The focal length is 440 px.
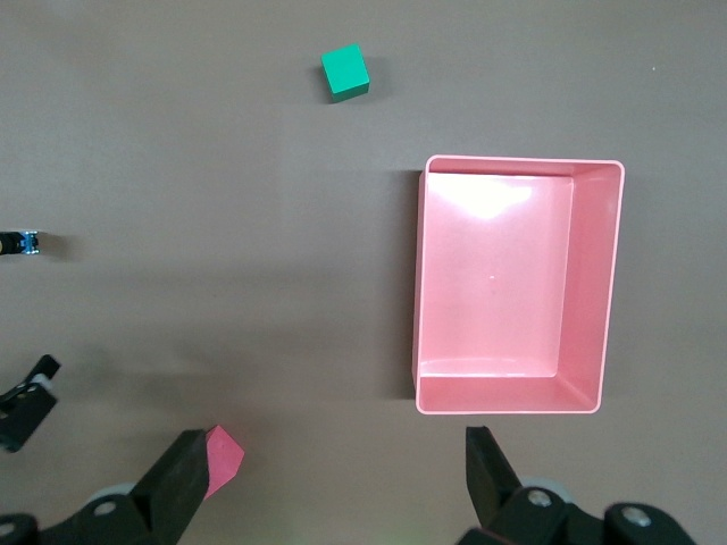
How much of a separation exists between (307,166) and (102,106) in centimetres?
28.2

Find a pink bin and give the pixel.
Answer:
(517,399)

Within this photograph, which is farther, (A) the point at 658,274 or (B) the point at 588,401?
(A) the point at 658,274

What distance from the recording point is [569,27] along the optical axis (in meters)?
0.584

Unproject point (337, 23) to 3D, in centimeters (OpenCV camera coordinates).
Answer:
(-3.7, -33.1, 57.5)

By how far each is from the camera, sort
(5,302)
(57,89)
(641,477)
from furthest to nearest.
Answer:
(641,477) → (5,302) → (57,89)

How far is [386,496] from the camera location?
2.235 ft

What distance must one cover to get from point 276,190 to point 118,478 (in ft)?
1.637

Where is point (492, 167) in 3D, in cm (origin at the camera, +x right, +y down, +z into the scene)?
(16.3, -13.8, 56.8)

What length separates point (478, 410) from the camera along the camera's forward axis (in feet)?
1.848

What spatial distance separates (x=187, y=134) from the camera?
1.937 ft

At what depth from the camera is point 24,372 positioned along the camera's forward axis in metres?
0.631

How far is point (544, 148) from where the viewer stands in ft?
1.994

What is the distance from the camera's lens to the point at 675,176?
24.36 inches

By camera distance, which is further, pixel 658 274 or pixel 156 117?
pixel 658 274

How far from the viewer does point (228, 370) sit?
642mm

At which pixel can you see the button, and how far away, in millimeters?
(22, 243), 569 millimeters

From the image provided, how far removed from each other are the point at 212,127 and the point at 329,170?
0.548 ft

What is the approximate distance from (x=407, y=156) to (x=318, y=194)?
0.436 feet
